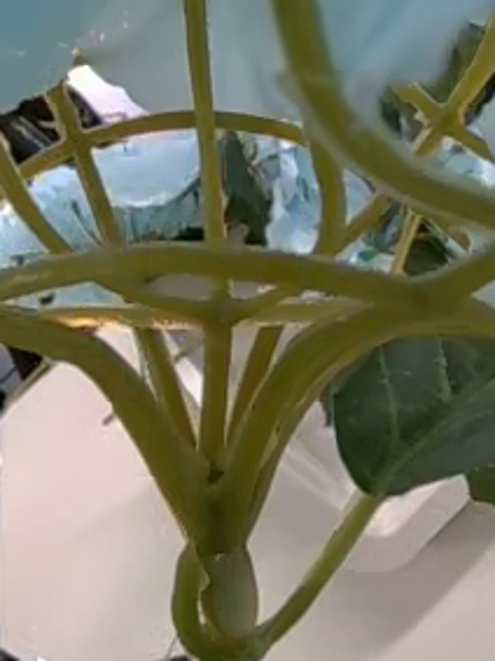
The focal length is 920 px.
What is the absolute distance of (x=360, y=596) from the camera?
0.509m

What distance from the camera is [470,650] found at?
44.9cm

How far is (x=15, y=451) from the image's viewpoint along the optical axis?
33.99 inches

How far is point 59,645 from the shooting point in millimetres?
642

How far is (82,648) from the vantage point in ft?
2.047

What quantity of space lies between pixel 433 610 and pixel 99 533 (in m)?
0.301

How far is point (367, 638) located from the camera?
488 millimetres

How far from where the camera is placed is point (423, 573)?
1.616ft

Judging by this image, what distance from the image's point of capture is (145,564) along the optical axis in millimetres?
639

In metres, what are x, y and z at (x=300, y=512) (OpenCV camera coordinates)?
(0.032, 0.111, 0.577)

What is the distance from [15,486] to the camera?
0.821 m

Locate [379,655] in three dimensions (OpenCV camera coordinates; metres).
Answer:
(0.066, 0.162, 0.478)

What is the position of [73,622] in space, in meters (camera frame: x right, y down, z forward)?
(-0.121, 0.201, 0.649)
